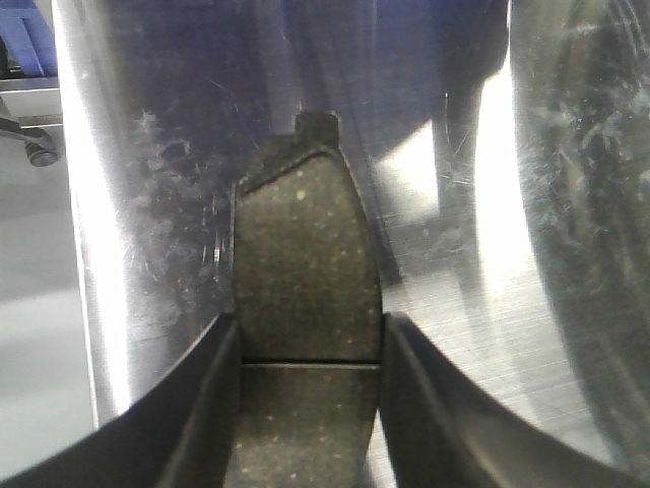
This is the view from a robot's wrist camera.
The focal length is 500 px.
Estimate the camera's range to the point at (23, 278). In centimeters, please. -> approx. 108.4 cm
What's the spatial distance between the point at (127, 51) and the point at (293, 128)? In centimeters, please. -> approx. 10.3 cm
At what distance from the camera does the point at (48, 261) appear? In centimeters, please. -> approx. 109.9 cm
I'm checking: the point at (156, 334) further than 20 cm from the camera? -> yes
